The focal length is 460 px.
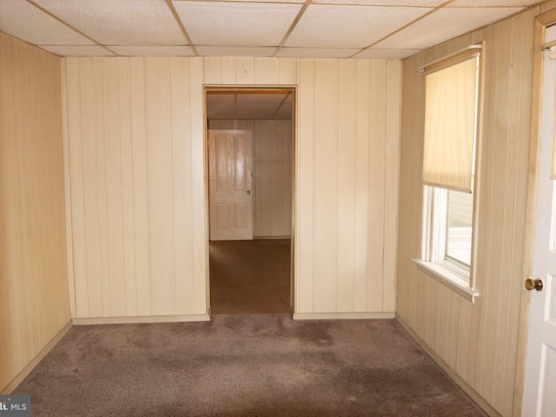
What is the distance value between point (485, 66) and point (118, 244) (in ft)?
11.2

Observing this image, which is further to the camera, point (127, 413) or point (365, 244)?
point (365, 244)

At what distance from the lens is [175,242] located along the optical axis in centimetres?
441

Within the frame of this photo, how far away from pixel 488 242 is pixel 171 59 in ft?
10.2

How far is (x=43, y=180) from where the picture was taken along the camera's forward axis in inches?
148

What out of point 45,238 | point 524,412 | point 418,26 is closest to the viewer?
point 524,412

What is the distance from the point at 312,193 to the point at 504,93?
2048 mm

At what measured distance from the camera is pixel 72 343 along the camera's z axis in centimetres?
397

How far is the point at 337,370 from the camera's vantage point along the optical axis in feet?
11.4

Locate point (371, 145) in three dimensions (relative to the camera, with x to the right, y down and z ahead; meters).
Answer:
(0.91, -0.61, 4.42)

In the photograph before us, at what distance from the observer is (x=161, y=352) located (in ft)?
12.5

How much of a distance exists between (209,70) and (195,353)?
8.28 ft

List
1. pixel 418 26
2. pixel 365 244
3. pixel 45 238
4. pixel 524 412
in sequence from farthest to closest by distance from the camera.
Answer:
pixel 365 244 → pixel 45 238 → pixel 418 26 → pixel 524 412

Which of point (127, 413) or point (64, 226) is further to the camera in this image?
point (64, 226)

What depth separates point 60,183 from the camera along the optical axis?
4122 mm

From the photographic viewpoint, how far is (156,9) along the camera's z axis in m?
2.67

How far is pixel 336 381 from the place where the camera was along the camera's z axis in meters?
3.31

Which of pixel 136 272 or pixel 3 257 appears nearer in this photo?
pixel 3 257

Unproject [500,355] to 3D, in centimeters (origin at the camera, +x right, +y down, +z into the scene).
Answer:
(137, 90, 281)

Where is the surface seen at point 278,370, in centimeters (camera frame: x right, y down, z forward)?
(0, 123, 348)

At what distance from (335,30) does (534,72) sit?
1327 millimetres

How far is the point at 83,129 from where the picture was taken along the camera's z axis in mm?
4205

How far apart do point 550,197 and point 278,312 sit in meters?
3.01
